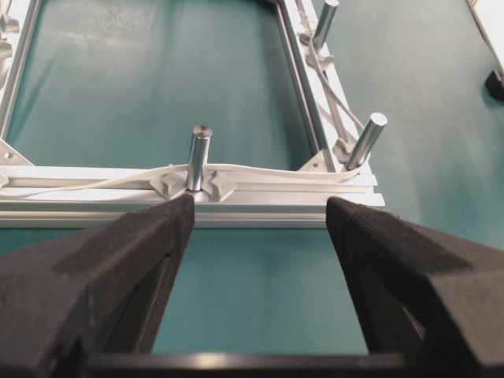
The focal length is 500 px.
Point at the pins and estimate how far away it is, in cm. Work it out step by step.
Location: (198, 157)
Endpoints: (189, 157), (207, 160)
Apparent span = √((207 - 189)² + (160 - 157)²) = 18 px
Actual span ≈ 1.2 cm
Depth = focal length · actual span / apparent span = 500 · 1.2 / 18 = 33.3 cm
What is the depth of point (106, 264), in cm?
9.3
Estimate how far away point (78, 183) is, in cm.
33.3
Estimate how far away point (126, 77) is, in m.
0.45
